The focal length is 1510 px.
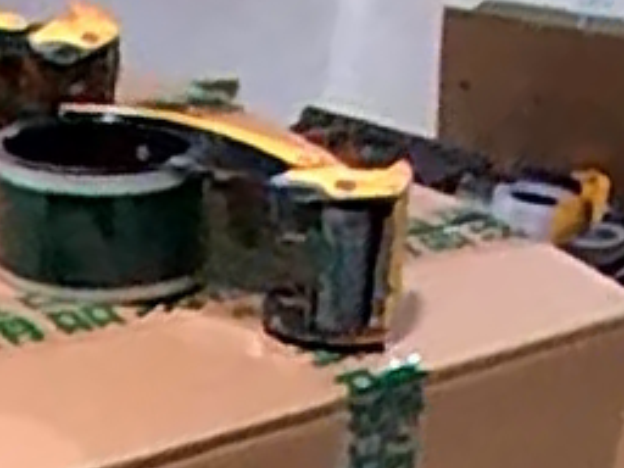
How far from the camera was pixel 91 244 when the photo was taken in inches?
24.36

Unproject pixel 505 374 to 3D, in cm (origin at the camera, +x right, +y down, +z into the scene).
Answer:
(9.7, 7.0, 75.2)

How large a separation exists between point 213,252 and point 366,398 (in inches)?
3.42

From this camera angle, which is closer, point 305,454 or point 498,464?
point 305,454

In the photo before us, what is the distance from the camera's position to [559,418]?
0.731 meters

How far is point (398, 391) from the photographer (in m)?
0.604

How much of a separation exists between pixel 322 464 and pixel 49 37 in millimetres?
287

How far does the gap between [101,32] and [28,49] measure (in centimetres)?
3.6

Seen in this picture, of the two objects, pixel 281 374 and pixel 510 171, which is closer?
pixel 281 374

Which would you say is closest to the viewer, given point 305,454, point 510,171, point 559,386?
point 305,454

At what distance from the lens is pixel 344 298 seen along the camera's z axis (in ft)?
1.961

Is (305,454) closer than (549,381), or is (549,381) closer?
(305,454)

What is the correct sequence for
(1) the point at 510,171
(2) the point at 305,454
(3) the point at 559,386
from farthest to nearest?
(1) the point at 510,171 > (3) the point at 559,386 > (2) the point at 305,454

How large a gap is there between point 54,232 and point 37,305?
38mm

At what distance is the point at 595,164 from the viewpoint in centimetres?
190.2

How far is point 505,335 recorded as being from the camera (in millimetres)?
746

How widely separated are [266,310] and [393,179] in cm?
7.2

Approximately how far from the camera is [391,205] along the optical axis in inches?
23.06

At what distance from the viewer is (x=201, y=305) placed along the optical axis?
60.3 centimetres

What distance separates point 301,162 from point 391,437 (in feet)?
0.377

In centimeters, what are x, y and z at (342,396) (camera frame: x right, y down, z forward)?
(1.2, 6.2, 57.3)

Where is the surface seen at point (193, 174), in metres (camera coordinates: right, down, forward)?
(-0.047, -0.024, 0.612)

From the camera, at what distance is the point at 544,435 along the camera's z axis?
74.0cm
